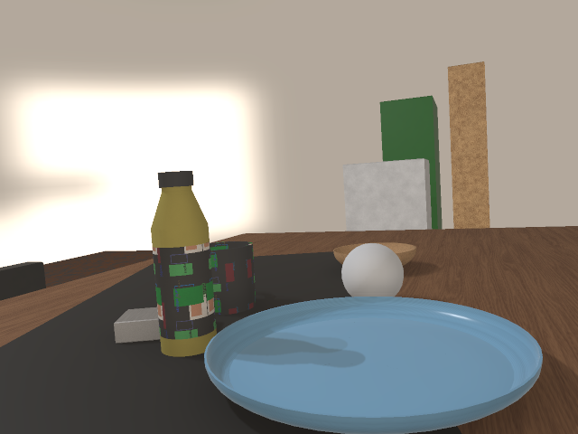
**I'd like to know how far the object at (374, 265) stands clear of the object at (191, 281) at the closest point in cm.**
about 15cm

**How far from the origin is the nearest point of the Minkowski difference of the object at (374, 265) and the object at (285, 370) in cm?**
about 2cm

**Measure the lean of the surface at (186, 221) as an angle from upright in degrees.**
about 21°

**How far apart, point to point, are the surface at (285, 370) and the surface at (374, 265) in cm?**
about 18cm

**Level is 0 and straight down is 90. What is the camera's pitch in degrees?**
about 4°

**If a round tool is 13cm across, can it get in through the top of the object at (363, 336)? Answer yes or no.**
yes

